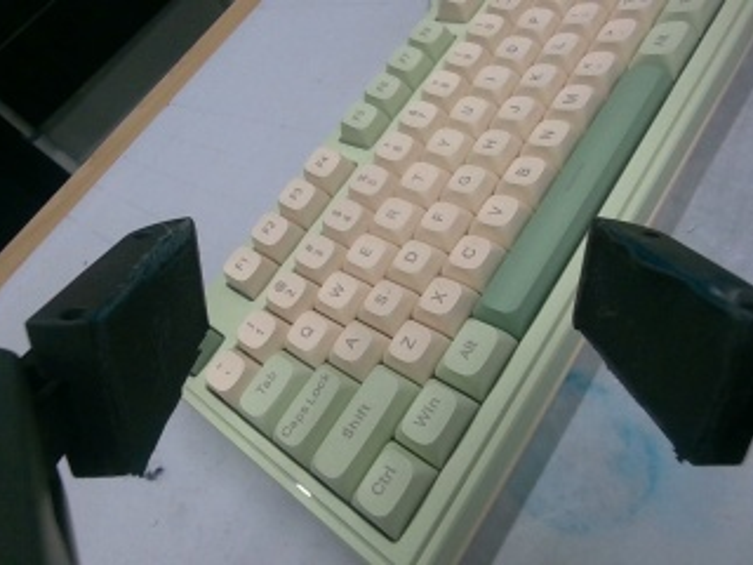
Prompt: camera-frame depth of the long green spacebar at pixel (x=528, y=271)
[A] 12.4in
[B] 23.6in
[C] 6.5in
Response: C

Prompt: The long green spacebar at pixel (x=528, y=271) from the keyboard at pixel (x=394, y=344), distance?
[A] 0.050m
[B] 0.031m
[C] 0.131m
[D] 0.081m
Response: A

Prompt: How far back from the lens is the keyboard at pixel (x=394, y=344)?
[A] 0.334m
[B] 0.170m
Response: B

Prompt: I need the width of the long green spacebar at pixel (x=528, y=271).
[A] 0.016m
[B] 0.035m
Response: A

